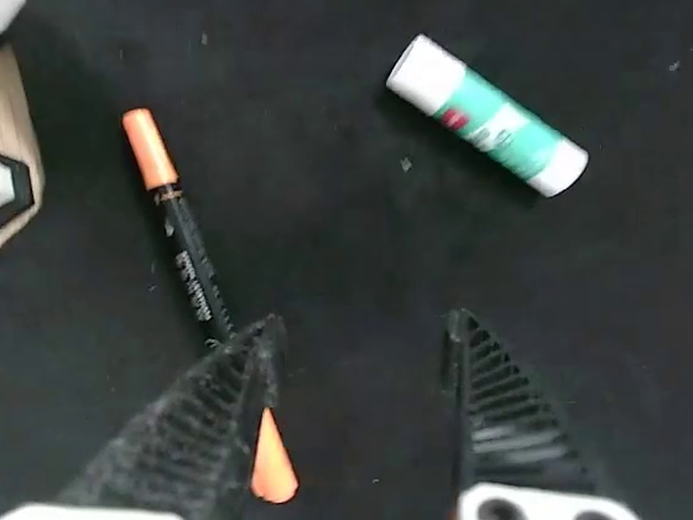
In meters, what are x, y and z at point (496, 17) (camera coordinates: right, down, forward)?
(0.062, -0.100, 0.234)

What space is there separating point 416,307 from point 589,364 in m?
0.081

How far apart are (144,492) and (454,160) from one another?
0.177 meters

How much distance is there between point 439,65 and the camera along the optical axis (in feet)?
0.676

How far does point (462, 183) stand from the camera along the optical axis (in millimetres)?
226

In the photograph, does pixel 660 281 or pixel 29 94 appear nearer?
pixel 29 94

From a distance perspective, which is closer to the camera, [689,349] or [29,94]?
[29,94]

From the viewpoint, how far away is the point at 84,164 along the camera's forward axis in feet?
0.619

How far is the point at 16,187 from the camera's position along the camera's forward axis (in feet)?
0.602

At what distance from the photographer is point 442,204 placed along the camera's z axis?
0.732 ft

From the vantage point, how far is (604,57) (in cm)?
24.7

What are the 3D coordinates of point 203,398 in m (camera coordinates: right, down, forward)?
(-0.027, 0.026, 0.105)

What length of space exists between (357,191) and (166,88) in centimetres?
7.7

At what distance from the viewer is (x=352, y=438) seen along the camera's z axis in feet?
0.687

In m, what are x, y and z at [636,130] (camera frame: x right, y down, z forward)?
(0.127, -0.057, 0.250)

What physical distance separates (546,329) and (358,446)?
0.299 ft

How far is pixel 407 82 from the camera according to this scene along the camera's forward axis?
206 millimetres

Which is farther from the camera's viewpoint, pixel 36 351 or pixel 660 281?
pixel 660 281

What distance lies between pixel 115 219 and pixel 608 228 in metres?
0.198

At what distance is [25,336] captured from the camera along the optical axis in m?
0.183

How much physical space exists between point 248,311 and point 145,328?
3.5 centimetres
